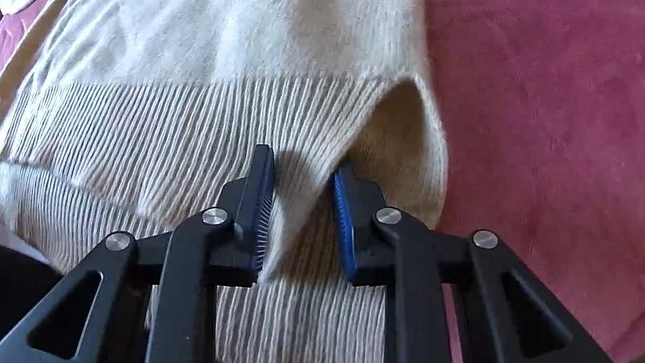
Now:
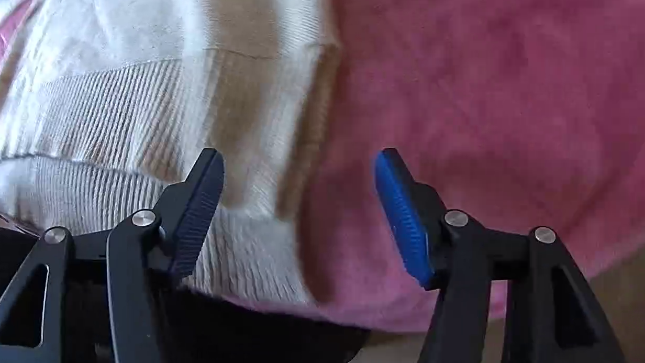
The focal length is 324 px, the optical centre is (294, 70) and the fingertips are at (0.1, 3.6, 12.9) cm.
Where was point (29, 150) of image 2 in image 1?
[28, 159]
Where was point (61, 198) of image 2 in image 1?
[65, 225]
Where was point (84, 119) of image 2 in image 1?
[88, 138]
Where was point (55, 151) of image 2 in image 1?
[57, 168]
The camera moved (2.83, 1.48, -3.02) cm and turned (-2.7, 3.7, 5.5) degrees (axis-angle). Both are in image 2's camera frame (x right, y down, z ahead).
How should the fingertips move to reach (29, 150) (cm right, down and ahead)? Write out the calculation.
In image 1: (28, 159)
Lens distortion: too large to triangulate
Depth by eye ≈ 21.6 cm
Right of the camera ≈ -24.4 cm
Down from the camera ≈ 7.3 cm
From the fingertips = (right, down, depth) - fingertips = (-24.4, 7.3, 21.6) - (0.1, 3.6, 12.9) = (-24.5, 3.7, 8.7) cm
Between the fingers? no
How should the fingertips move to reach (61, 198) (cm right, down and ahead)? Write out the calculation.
In image 1: (65, 225)
Lens distortion: too large to triangulate
Depth by eye ≈ 17.6 cm
Right of the camera ≈ -16.9 cm
Down from the camera ≈ 9.3 cm
From the fingertips = (right, down, depth) - fingertips = (-16.9, 9.3, 17.6) - (0.1, 3.6, 12.9) = (-17.0, 5.7, 4.7) cm
Between the fingers? no
